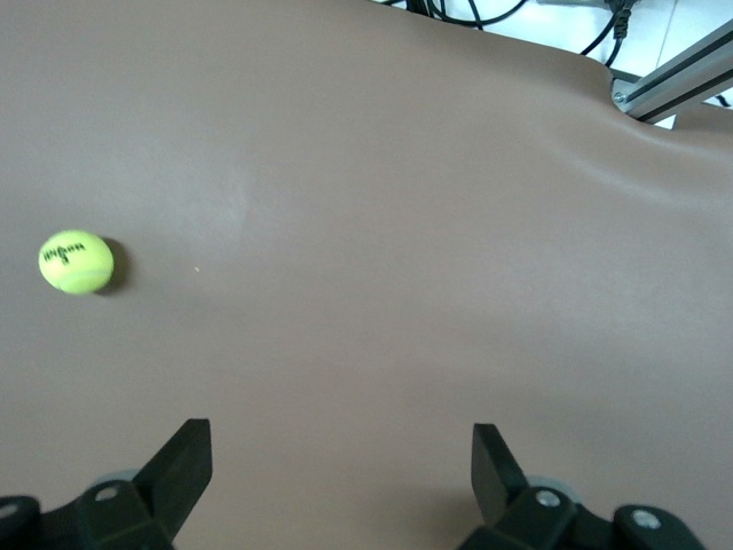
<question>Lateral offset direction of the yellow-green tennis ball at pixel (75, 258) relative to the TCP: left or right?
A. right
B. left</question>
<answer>B</answer>
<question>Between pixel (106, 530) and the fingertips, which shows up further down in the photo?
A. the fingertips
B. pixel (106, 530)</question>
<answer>B</answer>
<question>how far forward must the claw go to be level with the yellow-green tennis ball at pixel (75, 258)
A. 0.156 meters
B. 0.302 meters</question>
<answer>B</answer>
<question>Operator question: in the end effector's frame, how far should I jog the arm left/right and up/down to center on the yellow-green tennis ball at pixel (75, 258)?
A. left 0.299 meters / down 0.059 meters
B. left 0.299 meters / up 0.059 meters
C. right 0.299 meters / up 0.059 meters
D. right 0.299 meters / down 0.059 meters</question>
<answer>B</answer>
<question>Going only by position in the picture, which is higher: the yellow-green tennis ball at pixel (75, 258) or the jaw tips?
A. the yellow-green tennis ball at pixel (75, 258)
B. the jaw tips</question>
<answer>A</answer>
